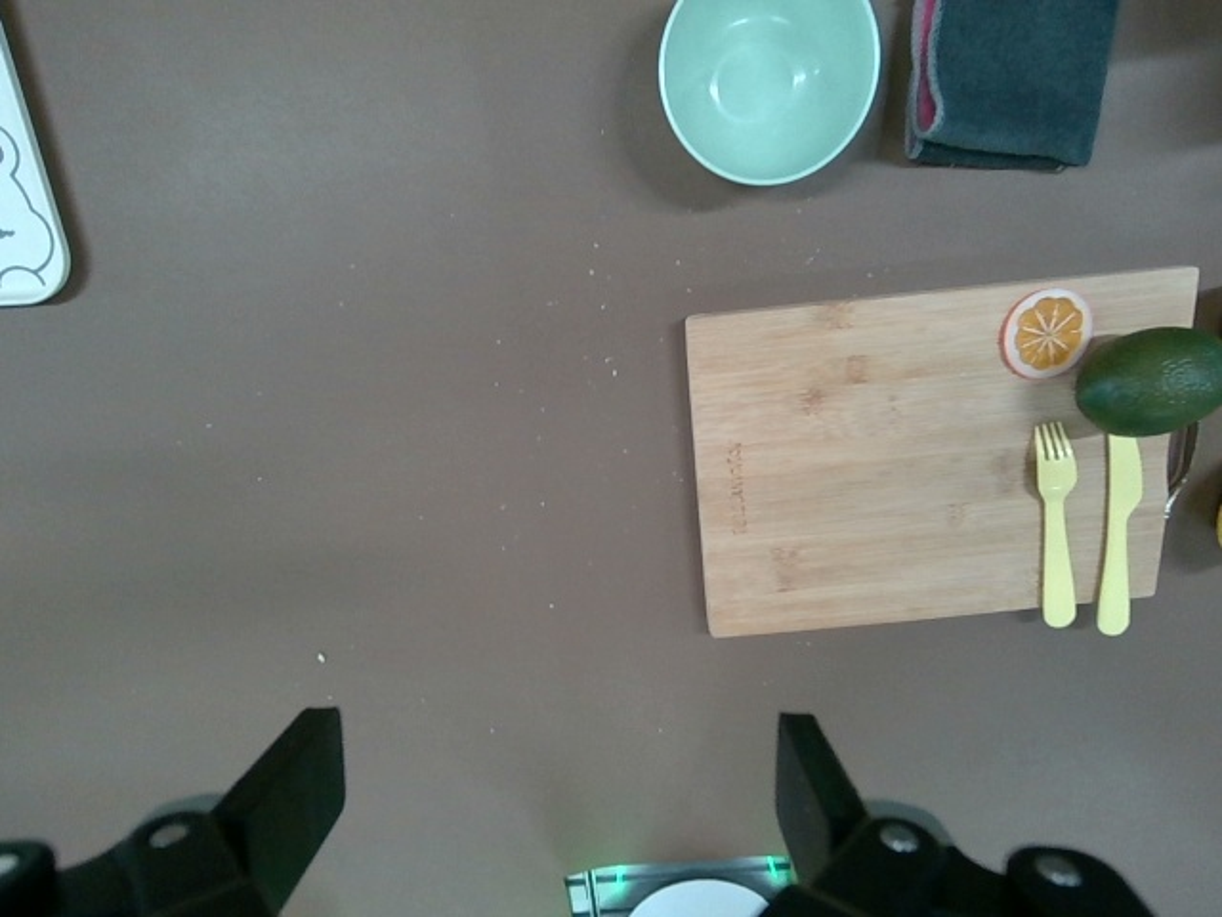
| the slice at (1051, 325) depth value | 474 millimetres |
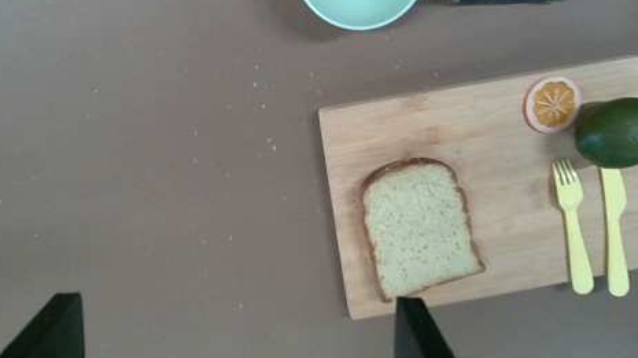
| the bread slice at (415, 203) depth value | 531 millimetres |
